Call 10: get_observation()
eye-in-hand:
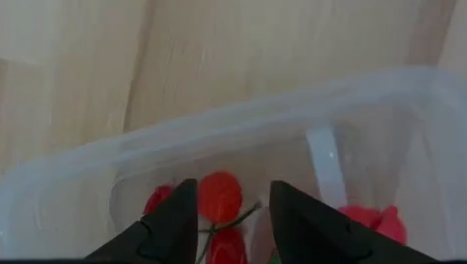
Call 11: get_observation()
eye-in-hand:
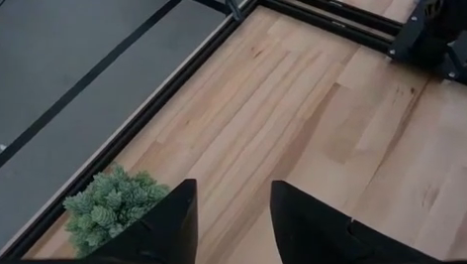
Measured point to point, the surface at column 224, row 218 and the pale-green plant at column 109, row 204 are 7.6 inches apart.
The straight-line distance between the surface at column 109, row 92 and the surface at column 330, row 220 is 72.6 inches.
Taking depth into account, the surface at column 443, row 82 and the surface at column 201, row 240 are 21.8 inches apart.
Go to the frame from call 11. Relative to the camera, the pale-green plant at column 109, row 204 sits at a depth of 15.5 inches.
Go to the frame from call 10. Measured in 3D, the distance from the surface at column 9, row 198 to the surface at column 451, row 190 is 8.9 inches.
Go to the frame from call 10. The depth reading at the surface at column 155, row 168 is 6.3 inches.
